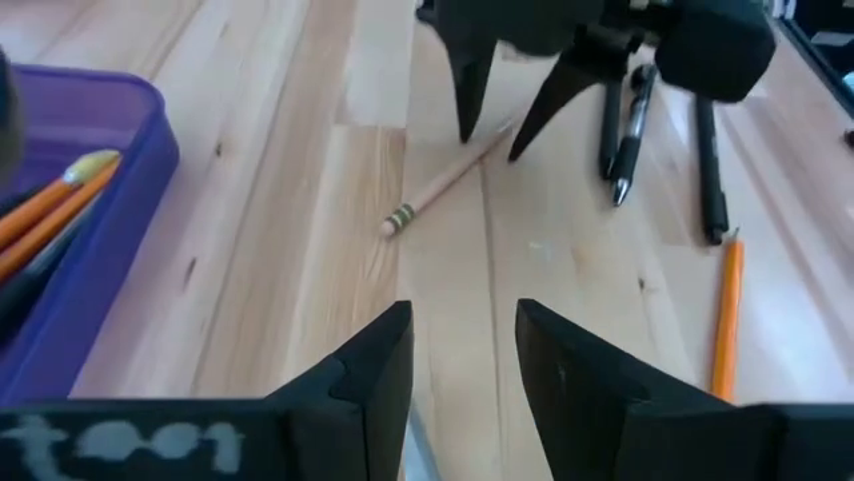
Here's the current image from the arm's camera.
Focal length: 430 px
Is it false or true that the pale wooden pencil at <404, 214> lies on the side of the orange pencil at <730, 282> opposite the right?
True.
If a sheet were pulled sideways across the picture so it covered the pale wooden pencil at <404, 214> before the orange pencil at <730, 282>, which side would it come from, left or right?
Left.
